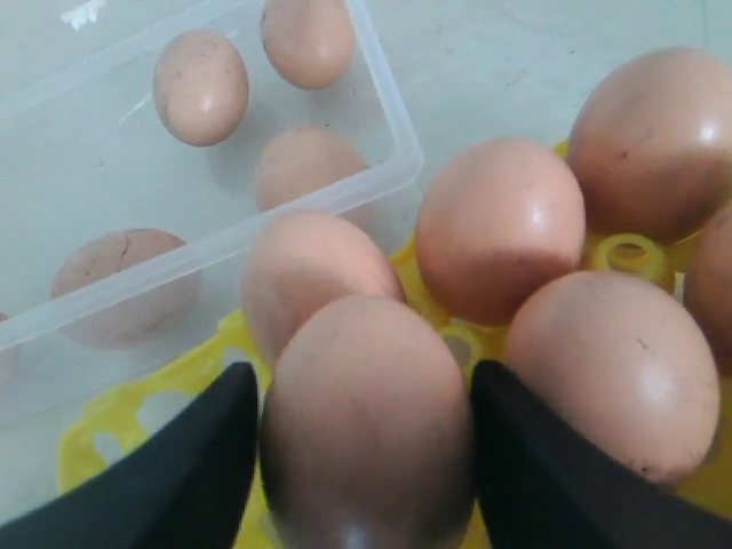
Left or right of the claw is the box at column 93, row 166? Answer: In the photo, the box is found to the left of the gripper.
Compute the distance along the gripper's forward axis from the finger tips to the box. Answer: Along where the gripper points, the separation between its tips and the box is 211 mm.
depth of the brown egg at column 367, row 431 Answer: Measured from the camera, the brown egg at column 367, row 431 is 89 mm away.
